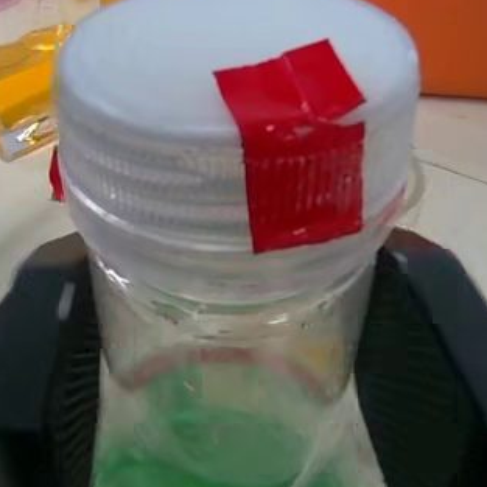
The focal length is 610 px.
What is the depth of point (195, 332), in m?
0.072
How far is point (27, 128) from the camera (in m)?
0.392
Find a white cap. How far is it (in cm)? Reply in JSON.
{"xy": [150, 140], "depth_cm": 5.8}
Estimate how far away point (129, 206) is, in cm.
6.3
